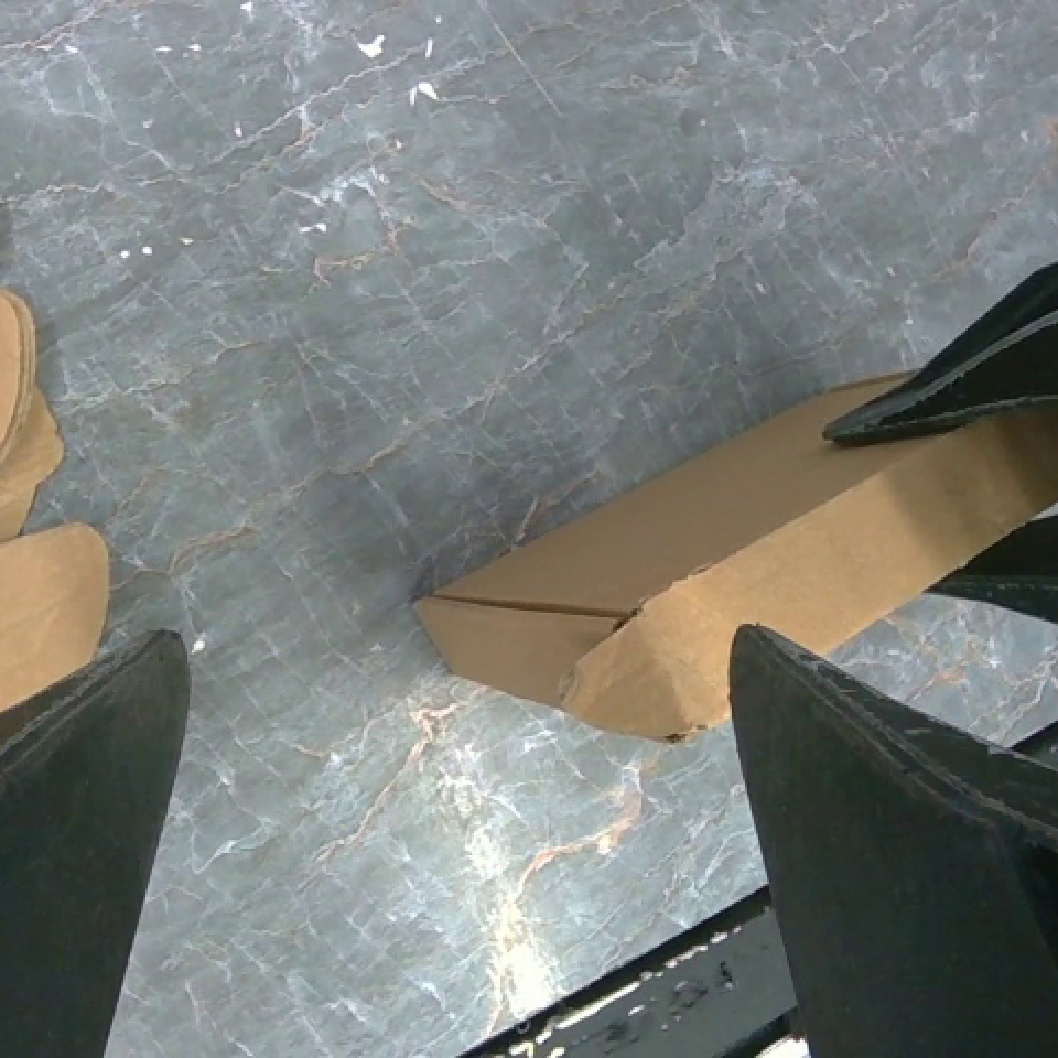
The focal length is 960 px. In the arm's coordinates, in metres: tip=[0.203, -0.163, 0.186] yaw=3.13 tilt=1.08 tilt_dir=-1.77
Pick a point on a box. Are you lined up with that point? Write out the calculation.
Box: pixel (792, 534)
Spot straight below the gripper: (284, 671)
Offset right in the image: about 0.100 m
Offset up in the image: about 0.029 m
Image right, in the arm's axes = (cos(yaw), sin(yaw)) = (cos(3.13), sin(3.13)) = (-1.000, 0.012)
Image up, in the arm's axes = (-sin(yaw), cos(yaw)) = (-0.012, -1.000)
Move = offset right * image right + offset up * image up = 0.100 * (-1.000, 0.012) + 0.029 * (-0.012, -1.000) = (-0.100, -0.028) m
Goal = tip + move = (0.203, -0.163) + (-0.100, -0.028) = (0.103, -0.191) m
Distance to move = sqrt((-0.100)^2 + (-0.028)^2) = 0.104 m
Lined up (within 0.02 m)? 0.104 >= 0.02, so no
